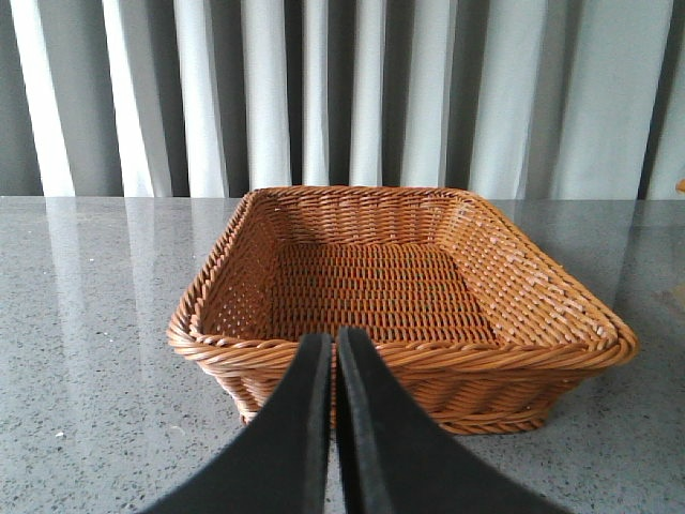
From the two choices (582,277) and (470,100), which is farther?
(470,100)

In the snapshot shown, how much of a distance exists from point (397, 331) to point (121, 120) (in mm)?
525

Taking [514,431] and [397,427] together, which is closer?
[397,427]

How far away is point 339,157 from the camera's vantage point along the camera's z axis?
0.78 metres

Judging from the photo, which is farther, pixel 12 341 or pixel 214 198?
pixel 214 198

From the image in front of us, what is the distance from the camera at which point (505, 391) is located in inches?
11.02

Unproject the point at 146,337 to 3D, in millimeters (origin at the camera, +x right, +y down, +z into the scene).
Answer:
(-148, 78, 396)

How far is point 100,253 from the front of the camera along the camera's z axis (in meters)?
0.56

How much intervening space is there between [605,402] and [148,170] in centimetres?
63.1

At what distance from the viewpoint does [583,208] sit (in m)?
0.73

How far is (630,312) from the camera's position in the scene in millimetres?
441

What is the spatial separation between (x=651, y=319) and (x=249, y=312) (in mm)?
319

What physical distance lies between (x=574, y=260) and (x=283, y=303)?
0.31 metres

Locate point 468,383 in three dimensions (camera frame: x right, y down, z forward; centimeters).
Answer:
(6.5, 7.8, 27.5)

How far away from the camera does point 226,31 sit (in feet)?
2.37

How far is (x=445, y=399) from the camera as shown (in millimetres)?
285

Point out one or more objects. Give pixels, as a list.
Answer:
- empty brown wicker basket [214,333]

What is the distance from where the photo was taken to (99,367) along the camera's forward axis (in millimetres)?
359
